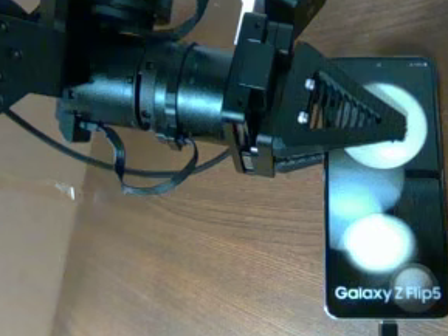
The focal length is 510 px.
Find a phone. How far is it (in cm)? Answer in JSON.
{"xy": [385, 191], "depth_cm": 30.1}
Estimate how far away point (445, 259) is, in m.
0.29
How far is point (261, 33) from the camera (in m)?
0.27
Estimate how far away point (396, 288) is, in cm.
28.6
